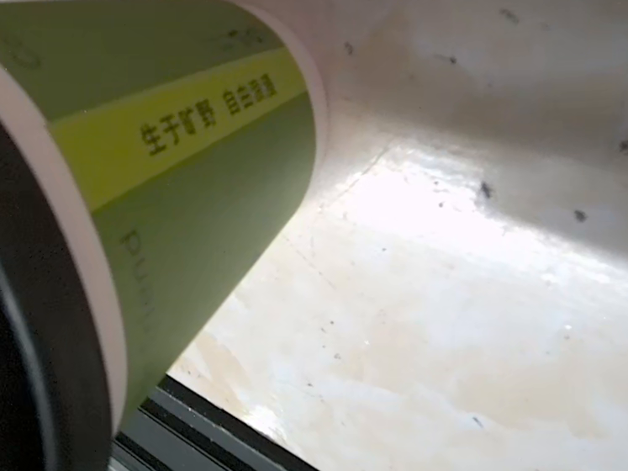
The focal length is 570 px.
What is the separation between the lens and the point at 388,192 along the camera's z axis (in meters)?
0.158

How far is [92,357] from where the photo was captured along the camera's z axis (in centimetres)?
6.3

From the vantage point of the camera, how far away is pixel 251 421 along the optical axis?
0.213 metres

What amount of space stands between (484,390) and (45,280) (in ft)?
0.444

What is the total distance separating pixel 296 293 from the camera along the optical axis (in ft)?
0.595

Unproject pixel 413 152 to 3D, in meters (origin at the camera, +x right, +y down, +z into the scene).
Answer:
(0.022, -0.019, 0.152)

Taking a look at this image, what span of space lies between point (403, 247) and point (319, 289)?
2.8 centimetres

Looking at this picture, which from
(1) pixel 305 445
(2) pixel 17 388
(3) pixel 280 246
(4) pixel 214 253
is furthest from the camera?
(1) pixel 305 445

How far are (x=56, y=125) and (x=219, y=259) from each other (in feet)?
0.130

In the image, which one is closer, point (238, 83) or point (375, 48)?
point (238, 83)

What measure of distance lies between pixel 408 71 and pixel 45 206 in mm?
104

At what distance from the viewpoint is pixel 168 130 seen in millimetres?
86

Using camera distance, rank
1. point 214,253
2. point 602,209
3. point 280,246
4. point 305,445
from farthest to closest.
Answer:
1. point 305,445
2. point 280,246
3. point 602,209
4. point 214,253

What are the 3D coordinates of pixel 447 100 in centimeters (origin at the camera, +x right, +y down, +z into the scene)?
(2.8, -2.9, 14.4)

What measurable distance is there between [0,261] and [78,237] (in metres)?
0.011

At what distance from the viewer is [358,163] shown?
15.8 cm

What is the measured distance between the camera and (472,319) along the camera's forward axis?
163 millimetres

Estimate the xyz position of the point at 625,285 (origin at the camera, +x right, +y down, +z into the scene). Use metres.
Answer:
(0.061, 0.010, 0.146)

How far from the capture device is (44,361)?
0.187 ft

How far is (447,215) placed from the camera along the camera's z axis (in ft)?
0.506

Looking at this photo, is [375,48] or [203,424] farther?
[203,424]

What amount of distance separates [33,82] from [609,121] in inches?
4.48

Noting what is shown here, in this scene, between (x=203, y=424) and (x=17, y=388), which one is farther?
(x=203, y=424)
